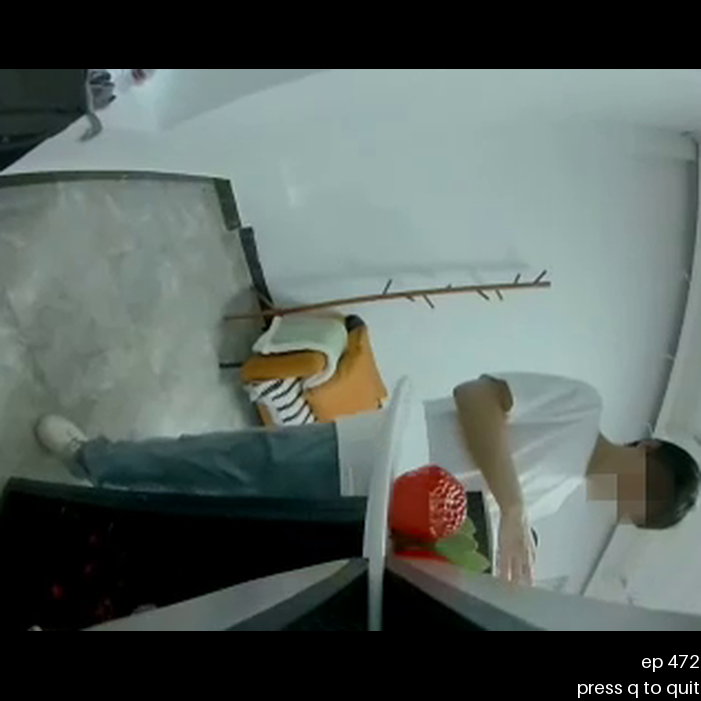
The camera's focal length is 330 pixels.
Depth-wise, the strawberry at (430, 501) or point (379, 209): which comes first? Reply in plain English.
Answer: The strawberry at (430, 501) is closer to the camera.
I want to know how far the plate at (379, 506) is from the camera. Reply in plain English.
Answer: About 10.3 cm from the camera.
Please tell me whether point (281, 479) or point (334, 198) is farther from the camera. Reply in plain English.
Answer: Point (334, 198).
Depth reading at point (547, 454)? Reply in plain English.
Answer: The depth is 58.2 cm.
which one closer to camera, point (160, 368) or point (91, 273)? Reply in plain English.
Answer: The nearer one is point (91, 273).
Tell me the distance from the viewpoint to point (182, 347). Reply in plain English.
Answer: Estimated at 131.5 cm.
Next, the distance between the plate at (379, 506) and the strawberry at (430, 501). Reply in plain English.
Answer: I get 2.6 cm.
